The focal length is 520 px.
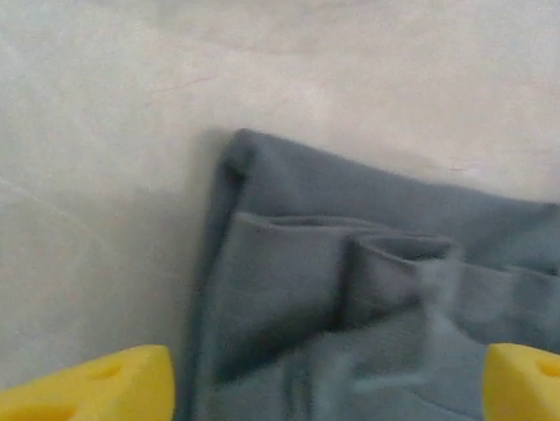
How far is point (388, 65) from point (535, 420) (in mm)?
132

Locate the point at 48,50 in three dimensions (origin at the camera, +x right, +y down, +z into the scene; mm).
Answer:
(-52, -36, 117)

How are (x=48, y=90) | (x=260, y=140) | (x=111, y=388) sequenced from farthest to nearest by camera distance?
(x=260, y=140)
(x=48, y=90)
(x=111, y=388)

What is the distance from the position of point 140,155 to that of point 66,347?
4.9cm

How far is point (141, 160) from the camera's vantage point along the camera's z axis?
0.133 m

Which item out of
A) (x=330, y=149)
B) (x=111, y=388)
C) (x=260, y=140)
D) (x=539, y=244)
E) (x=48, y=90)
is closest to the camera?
(x=111, y=388)

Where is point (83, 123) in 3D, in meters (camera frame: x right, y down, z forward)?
(-0.046, -0.021, 0.124)

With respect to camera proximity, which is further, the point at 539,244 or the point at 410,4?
the point at 539,244

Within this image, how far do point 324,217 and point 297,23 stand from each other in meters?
0.059

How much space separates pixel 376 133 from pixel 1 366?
0.126 m

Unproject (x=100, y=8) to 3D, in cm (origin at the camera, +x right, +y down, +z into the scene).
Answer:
(-4.2, -4.8, 12.2)

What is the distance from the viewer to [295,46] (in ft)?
0.505

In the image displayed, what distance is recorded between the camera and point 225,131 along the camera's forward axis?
145 millimetres

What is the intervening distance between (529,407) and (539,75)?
20.4 centimetres

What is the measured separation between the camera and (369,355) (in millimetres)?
131

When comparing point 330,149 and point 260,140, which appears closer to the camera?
point 260,140

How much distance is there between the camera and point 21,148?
11.8 centimetres

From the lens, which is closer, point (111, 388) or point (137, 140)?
point (111, 388)

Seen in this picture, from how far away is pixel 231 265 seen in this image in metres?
0.132

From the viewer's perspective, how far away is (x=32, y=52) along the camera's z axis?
116 mm

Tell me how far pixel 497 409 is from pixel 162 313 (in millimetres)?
87

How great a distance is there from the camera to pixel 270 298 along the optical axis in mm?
133

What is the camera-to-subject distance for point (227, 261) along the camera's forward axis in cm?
13.2
